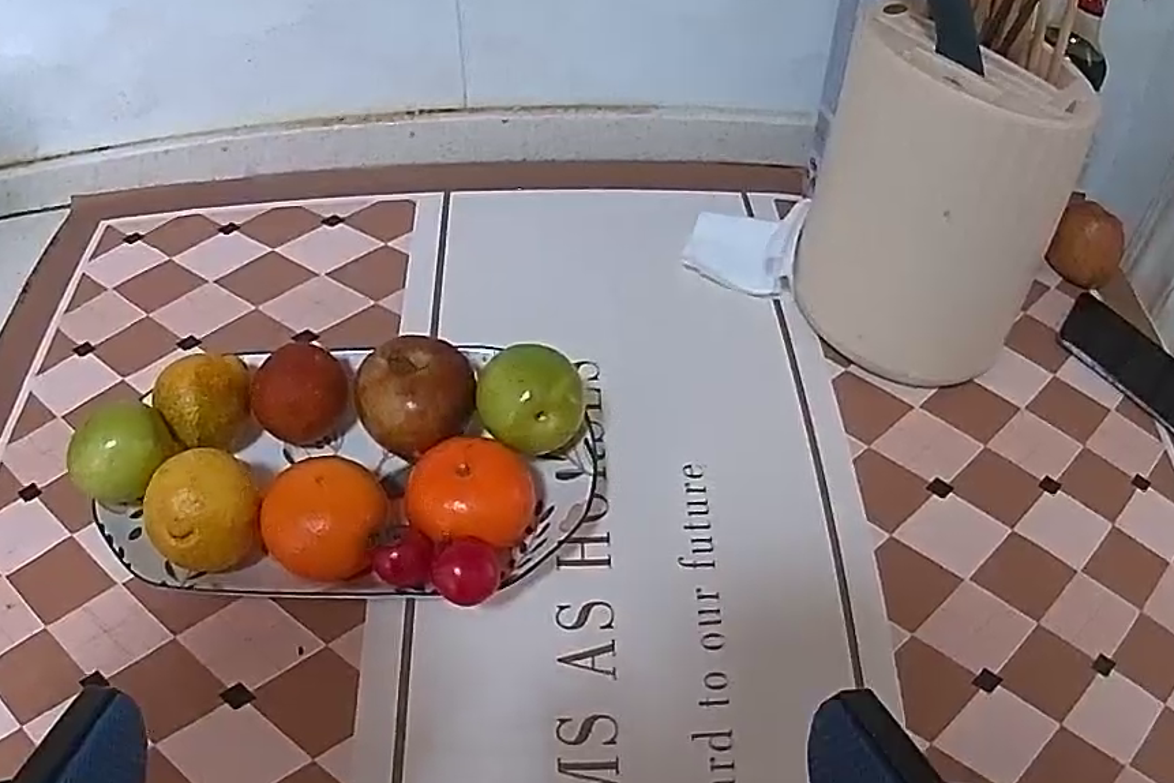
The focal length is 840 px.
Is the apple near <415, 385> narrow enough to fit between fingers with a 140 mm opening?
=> Yes
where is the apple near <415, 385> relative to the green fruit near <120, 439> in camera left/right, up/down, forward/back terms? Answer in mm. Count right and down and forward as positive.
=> 151, -27, 15
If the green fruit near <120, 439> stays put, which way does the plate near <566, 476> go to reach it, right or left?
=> left
